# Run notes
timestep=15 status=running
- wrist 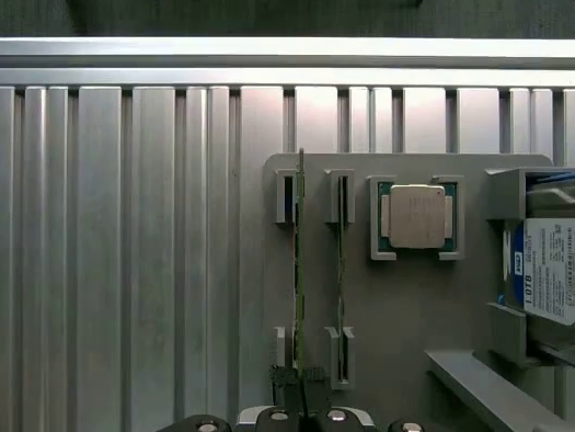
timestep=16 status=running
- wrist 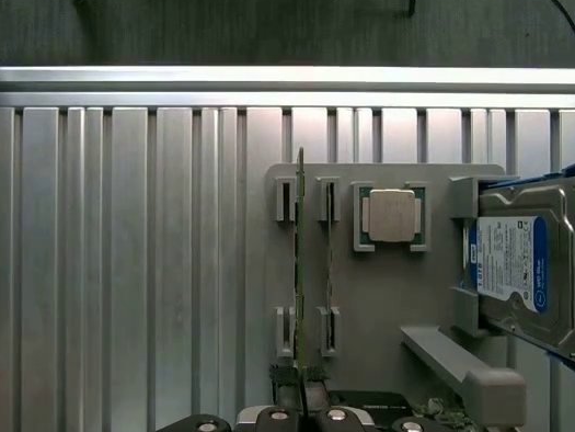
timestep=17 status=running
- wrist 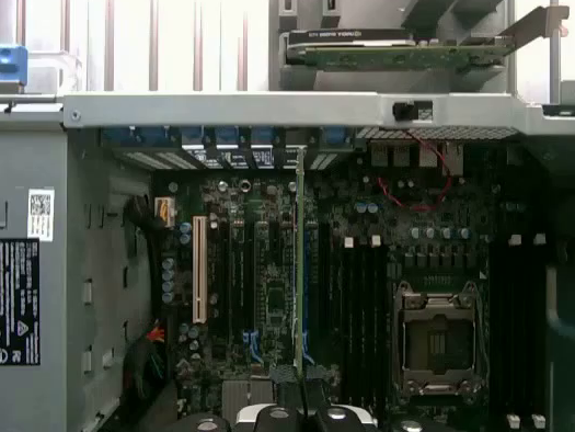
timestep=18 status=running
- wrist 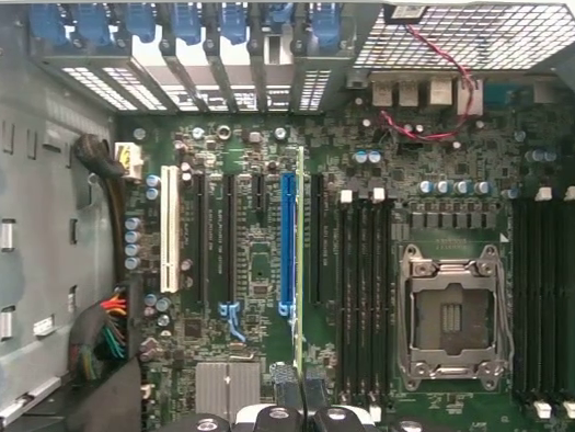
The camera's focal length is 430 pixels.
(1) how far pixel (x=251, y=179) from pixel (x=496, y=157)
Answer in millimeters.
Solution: I get 177 mm.
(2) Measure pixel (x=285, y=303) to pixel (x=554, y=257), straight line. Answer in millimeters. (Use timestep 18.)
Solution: I get 196 mm.
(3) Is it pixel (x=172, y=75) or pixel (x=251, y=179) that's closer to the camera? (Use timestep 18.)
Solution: Pixel (x=172, y=75) is nearer the lens.
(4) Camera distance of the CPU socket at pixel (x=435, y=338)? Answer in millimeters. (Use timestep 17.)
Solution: 364 mm or so.
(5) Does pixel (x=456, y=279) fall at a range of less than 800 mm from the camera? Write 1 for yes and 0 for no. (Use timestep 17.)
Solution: 1
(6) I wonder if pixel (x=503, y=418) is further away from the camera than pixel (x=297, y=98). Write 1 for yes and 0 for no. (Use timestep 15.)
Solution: 0
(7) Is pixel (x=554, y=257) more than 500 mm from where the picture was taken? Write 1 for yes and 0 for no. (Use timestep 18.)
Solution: 0
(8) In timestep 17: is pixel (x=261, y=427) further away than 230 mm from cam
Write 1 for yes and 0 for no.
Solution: 0
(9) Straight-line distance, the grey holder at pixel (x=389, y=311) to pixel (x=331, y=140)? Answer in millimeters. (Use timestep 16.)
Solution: 158 mm
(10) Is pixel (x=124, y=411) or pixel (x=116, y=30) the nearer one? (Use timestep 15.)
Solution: Going with pixel (x=124, y=411).
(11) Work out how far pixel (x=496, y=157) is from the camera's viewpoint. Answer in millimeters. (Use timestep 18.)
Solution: Approximately 312 mm.
